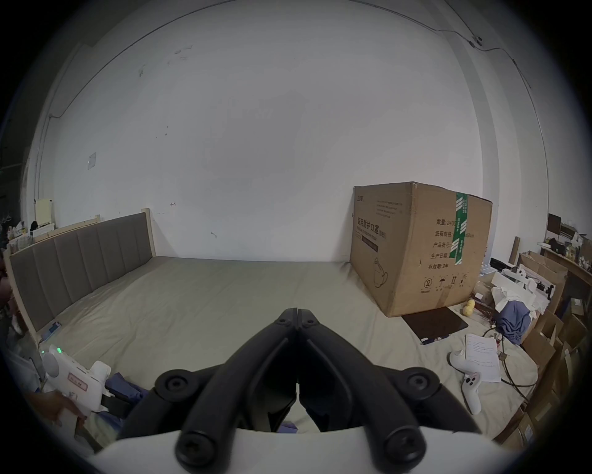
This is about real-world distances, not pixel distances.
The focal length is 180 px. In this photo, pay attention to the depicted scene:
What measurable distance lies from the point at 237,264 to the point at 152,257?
0.773 meters

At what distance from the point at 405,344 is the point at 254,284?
27.30 inches

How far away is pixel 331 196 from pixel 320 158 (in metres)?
0.252

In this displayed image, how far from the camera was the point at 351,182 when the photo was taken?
1044 millimetres

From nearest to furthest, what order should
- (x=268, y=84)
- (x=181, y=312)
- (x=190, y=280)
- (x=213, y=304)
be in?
(x=181, y=312) → (x=213, y=304) → (x=190, y=280) → (x=268, y=84)

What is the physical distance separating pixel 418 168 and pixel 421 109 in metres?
0.512

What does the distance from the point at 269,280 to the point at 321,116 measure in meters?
1.032

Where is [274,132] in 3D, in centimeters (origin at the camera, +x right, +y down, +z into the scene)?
(-13.4, -65.5, 96.5)

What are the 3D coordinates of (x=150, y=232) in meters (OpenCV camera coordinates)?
(-1.152, -0.036, 1.088)

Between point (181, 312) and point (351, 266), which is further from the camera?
point (351, 266)

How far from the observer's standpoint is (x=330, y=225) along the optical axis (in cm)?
111.1

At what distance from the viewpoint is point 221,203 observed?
1069 mm

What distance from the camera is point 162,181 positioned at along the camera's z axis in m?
1.016

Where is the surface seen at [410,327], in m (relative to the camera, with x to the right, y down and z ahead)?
(0.412, 0.324, 0.487)

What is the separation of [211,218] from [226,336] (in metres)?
0.837

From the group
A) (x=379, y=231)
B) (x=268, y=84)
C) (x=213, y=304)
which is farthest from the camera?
(x=268, y=84)

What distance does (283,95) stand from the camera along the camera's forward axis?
898 mm

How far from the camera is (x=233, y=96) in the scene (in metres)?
0.888

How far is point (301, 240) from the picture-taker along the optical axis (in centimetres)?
113.3

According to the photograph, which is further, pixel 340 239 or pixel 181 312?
pixel 340 239

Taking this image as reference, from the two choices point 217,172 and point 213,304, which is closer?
point 213,304

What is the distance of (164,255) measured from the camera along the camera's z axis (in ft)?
3.767

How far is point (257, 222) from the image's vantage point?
110.3 centimetres
